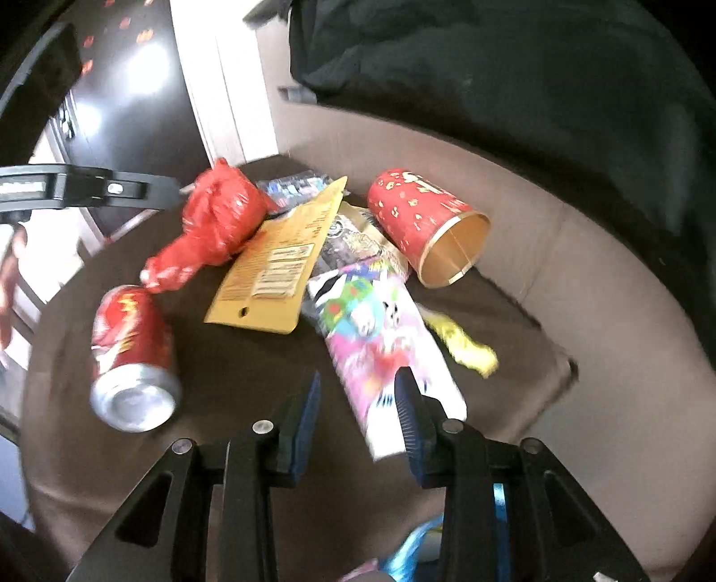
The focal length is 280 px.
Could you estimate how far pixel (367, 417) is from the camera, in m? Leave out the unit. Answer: 0.126
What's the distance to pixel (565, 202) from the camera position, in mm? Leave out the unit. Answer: 133
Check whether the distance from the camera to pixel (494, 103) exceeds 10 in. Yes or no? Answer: no
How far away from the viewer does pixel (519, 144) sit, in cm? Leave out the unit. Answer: 13.8
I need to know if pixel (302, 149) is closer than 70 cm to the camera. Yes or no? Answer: yes
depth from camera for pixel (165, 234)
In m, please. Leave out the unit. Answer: 0.241
